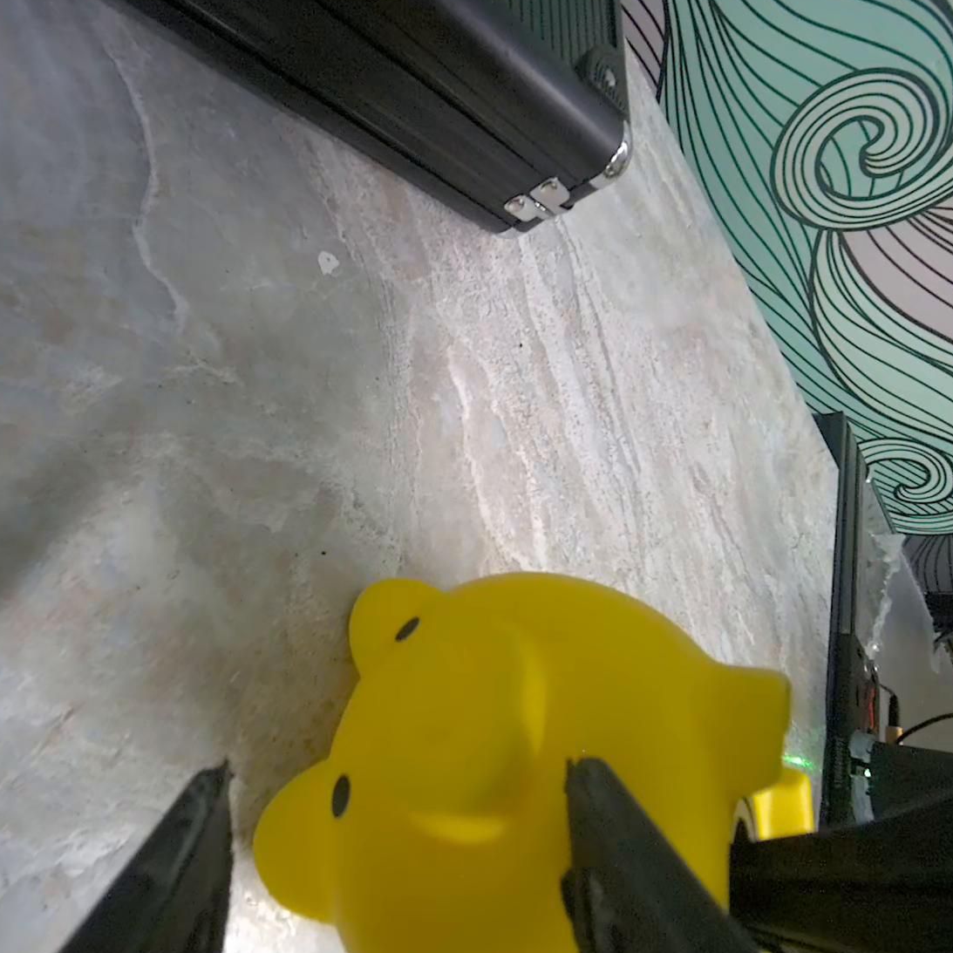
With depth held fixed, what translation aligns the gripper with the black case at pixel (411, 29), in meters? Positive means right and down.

0.004, -0.114

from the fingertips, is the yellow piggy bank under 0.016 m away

No

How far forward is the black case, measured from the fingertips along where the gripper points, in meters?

0.140

